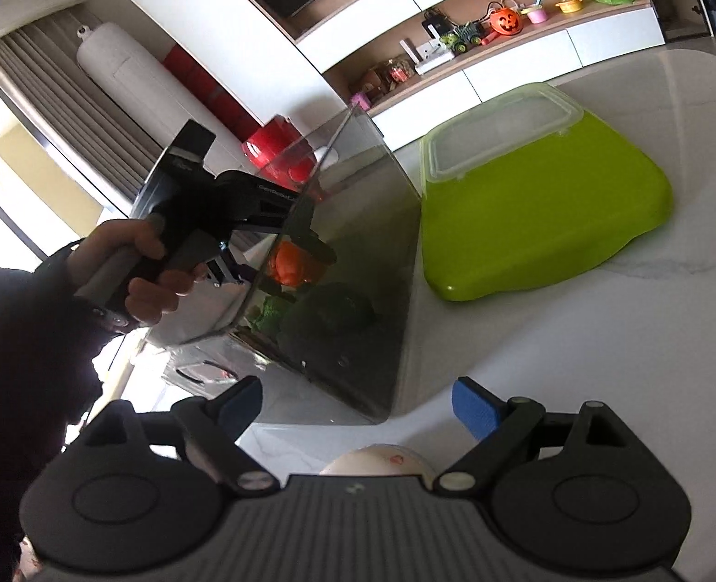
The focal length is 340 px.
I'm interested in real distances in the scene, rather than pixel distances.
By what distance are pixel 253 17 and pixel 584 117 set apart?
1595mm

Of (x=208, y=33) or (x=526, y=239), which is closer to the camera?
(x=526, y=239)

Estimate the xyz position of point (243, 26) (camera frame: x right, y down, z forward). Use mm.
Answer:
(-541, -1262, 1204)

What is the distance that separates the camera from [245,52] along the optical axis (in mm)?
1312

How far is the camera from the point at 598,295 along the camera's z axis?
186 mm

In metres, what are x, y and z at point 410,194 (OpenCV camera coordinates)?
(0.058, -0.107, 0.368)

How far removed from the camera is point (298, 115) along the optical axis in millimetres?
1569

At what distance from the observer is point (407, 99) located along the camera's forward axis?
1421 millimetres

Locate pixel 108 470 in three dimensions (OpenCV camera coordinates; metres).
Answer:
(-0.049, 0.034, 0.047)

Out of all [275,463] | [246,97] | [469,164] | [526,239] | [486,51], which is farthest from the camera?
[246,97]

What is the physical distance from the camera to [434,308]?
0.277m

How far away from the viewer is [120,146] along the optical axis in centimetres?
138.5

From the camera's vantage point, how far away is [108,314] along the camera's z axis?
0.178m

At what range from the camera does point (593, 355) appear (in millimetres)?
167

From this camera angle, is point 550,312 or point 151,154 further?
point 151,154

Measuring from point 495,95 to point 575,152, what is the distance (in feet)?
4.563

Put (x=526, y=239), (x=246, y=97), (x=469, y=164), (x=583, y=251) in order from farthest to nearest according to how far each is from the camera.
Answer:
(x=246, y=97) → (x=469, y=164) → (x=526, y=239) → (x=583, y=251)

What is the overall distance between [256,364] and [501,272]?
0.174 meters

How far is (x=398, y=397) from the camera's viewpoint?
0.242 m

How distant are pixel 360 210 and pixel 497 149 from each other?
0.177 m

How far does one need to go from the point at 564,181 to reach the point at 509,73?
1.423 meters

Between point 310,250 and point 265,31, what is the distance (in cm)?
162.6
